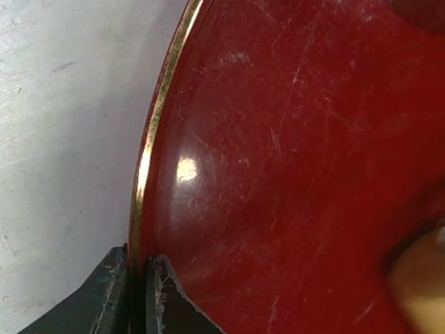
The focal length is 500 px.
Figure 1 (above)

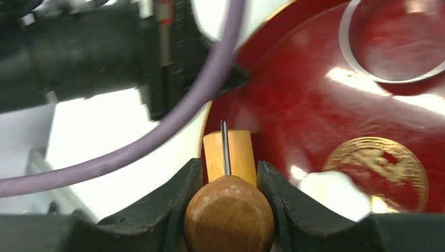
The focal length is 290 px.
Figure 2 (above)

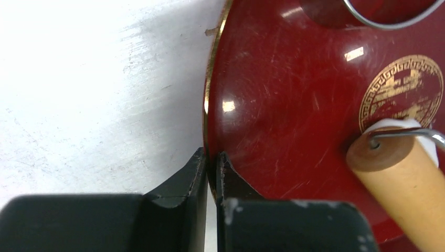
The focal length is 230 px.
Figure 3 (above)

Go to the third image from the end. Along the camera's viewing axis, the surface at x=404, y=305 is 17.2 cm out.
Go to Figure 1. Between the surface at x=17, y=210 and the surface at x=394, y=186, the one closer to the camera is the surface at x=17, y=210.
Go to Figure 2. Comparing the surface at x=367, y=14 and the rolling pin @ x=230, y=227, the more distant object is the surface at x=367, y=14.
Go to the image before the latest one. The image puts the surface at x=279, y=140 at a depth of 26.1 cm.
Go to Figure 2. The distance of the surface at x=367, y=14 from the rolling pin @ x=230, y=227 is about 18.9 cm.
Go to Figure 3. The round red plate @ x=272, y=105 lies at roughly 14.0 cm from the camera.
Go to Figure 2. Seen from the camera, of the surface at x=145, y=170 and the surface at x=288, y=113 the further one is the surface at x=145, y=170.
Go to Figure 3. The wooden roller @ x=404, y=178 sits 12.9 cm from the camera.
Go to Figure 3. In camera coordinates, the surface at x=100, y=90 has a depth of 12.8 cm.
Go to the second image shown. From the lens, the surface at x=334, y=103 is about 23.1 cm away.
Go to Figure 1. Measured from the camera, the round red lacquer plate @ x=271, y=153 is 15.1 cm away.
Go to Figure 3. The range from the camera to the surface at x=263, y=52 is 12.8 cm.
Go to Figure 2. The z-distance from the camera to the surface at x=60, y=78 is 17.5 cm.
